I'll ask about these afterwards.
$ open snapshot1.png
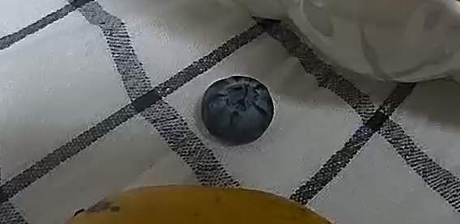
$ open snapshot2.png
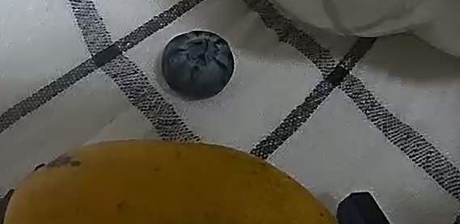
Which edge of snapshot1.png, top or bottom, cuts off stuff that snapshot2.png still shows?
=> bottom
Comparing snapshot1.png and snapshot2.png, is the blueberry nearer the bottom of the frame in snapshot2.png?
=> no
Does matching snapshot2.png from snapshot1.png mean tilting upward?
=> no
